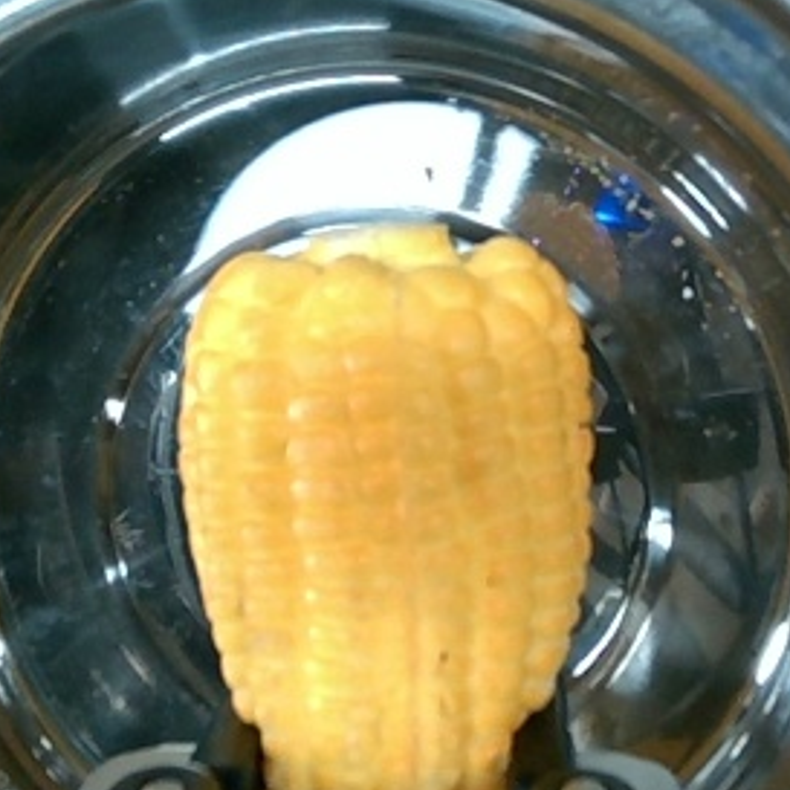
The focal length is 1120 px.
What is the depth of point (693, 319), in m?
0.194
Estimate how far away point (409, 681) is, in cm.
12.9
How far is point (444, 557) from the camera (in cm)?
12.8
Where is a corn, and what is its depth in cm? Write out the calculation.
Position in the image: (389, 386)
Endpoints: (206, 609), (577, 609)
Apparent size = 577 - 206 = 371 px
Actual size ≈ 4.3 cm
Depth = focal length · actual size / apparent size = 1120 · 4.3 / 371 = 13.0 cm
